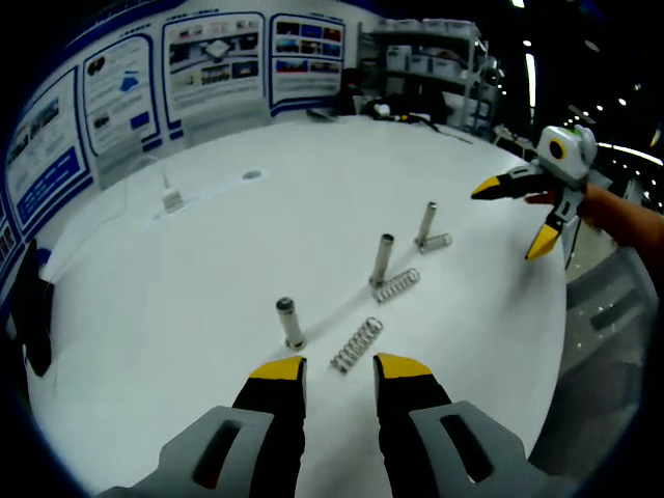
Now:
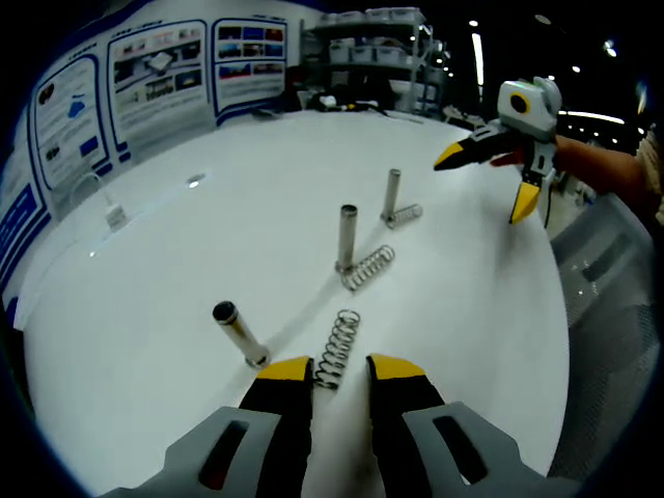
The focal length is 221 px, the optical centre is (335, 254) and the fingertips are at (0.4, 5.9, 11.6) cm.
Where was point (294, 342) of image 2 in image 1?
[325, 336]
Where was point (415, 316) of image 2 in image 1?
[426, 331]
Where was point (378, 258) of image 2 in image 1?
[405, 279]
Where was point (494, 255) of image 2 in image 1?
[509, 288]
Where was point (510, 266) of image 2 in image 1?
[523, 299]
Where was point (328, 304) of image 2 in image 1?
[357, 310]
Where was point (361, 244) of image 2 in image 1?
[393, 264]
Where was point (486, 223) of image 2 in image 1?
[509, 255]
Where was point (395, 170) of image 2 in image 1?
[433, 203]
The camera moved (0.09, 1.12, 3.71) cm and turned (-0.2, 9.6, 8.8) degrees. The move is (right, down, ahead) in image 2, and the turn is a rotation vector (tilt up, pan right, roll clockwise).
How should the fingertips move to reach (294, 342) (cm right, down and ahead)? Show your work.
Same point in image 1: (325, 336)
Lens distortion: small
Corrected for the turn = (325, 336) rotated by (0.2, -9.6, -8.8) degrees = (300, 340)
Parallax in x = 300 - 294 = 6 px, too small to triangulate
Depth: about 13.3 cm
Right of the camera: about -2.7 cm
Down from the camera: about 5.7 cm
From the fingertips = (right, down, depth) - fingertips = (-2.7, 5.7, 13.3) - (0.4, 5.9, 11.6) = (-3.1, -0.2, 1.7) cm
Between the fingers? no
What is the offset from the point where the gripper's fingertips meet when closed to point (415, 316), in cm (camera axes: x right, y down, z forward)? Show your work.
Same point in image 1: (426, 331)
Lens distortion: too large to triangulate
Depth: about 14.9 cm
Right of the camera: about 5.9 cm
Down from the camera: about 4.6 cm
From the fingertips = (right, down, depth) - fingertips = (5.9, 4.6, 14.9) - (0.4, 5.9, 11.6) = (5.5, -1.3, 3.3) cm
Between the fingers? no
